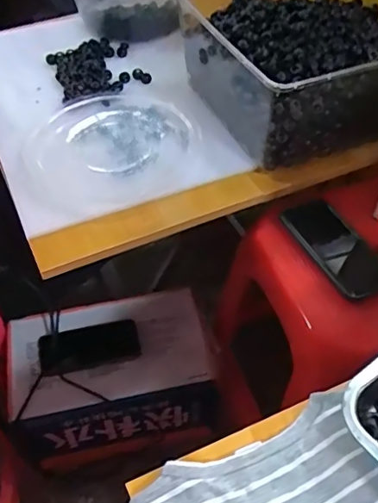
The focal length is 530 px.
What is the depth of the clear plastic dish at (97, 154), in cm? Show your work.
Endpoints: (22, 152), (188, 152)
Physical span ≈ 23.3 cm
Span in pixels = 188 - 22 = 166 px
Depth = focal length · physical span / span in pixels = 530 · 23.3 / 166 = 74.4 cm
